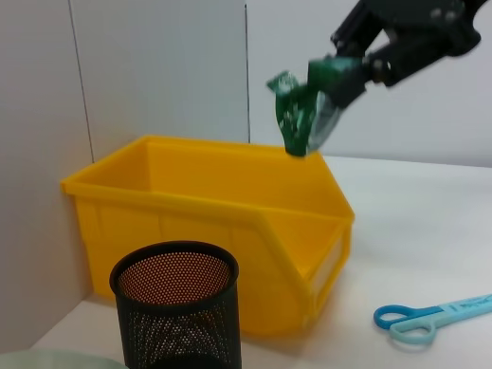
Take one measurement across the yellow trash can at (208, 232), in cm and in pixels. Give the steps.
Physical size ~ 24.0 cm
Edge pixels: (76, 213), (348, 252)
Apparent size = sqrt((348 - 76)**2 + (252 - 213)**2) = 275 px
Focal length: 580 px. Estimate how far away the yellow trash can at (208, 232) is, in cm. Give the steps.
Depth = focal length * physical size / apparent size = 580 * 24.0 / 275 = 50.6 cm
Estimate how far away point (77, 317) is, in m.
0.510
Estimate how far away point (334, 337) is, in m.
0.457
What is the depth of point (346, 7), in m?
0.763
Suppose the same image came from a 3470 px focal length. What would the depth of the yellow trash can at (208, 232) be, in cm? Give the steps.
Depth = focal length * physical size / apparent size = 3470 * 24.0 / 275 = 302.8 cm
